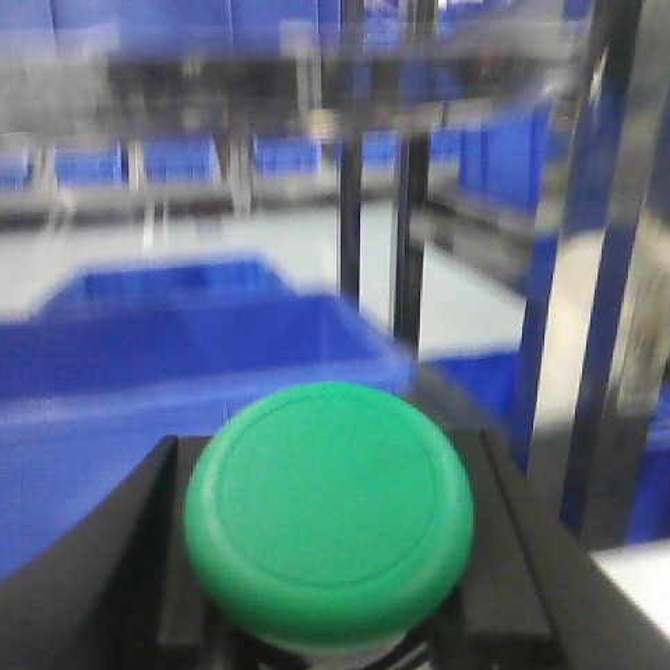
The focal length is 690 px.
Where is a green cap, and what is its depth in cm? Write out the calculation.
Location: (327, 515)
Endpoints: (184, 517), (472, 517)
Size in pixels = 472 - 184 = 288 px
True size ~ 3.5 cm
Distance from the camera = focal length * true size / size in pixels = 690 * 3.5 / 288 = 8.4 cm
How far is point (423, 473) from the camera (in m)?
0.089
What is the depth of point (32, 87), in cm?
40.0
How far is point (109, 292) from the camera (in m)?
1.211
